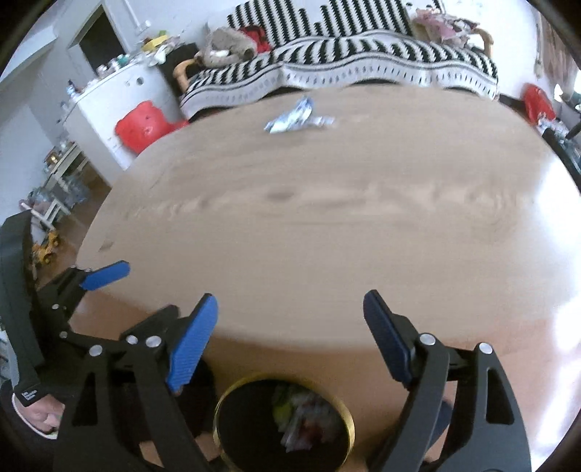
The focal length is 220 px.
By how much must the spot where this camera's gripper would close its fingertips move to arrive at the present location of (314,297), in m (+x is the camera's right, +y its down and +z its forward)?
(0.019, 0.016, 0.062)

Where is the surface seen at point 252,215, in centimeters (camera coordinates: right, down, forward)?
(-4.8, -2.7, 26.6)

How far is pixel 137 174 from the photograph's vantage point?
19.37 inches

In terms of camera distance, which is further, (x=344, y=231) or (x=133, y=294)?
(x=133, y=294)

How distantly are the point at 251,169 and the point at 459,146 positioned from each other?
0.33 meters

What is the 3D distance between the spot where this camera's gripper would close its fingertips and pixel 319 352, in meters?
0.07

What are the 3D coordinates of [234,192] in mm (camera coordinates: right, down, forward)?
(-80, -63, 303)

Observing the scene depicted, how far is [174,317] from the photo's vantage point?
14.3 centimetres

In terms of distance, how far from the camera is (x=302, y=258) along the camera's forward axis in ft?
0.71

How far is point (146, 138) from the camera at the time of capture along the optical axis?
1040mm

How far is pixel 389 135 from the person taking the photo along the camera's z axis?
29.0 centimetres

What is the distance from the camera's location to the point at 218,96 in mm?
911

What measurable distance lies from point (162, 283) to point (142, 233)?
0.14 meters

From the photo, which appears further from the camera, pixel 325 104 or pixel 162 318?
pixel 325 104

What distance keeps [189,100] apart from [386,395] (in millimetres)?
1346

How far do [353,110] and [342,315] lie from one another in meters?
0.36

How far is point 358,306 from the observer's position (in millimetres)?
176

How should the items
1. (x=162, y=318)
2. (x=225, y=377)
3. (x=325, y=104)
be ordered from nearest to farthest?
1. (x=162, y=318)
2. (x=225, y=377)
3. (x=325, y=104)

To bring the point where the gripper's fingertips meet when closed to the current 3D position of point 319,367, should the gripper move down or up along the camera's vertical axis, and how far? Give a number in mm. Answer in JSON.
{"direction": "down", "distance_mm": 67}

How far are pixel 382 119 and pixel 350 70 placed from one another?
639 mm

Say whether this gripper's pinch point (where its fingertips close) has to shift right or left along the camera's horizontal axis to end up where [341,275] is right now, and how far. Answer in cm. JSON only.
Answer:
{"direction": "right", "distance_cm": 4.4}

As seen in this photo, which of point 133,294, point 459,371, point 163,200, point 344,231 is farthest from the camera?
point 163,200

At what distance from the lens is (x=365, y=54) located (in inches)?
25.28

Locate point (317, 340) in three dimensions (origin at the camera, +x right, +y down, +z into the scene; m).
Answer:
(0.021, 0.084, 0.169)

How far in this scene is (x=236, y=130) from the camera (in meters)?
0.43

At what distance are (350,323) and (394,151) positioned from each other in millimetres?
231

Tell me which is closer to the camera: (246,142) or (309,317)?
(309,317)
